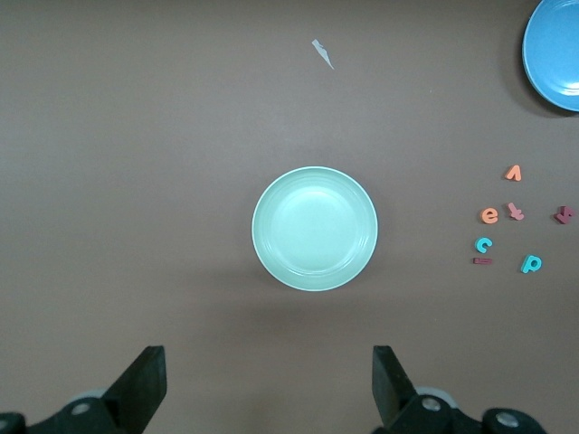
> Can you tell how far point (x=301, y=216) is from the camera (cm)?
around 56.9 centimeters
> Please verify whether the lens is less than 30 centimeters from point (x=405, y=181). Reply YES or NO.
NO
> Give me the depth of the blue plate at (x=556, y=54). I need it in cm.
around 54.1 centimeters
> What is the distance between the camera and the green plate at (x=314, y=228) (cm)?
around 57.1 centimeters
> How far does the camera sit from point (x=166, y=171) (cm)?
around 56.9 centimeters
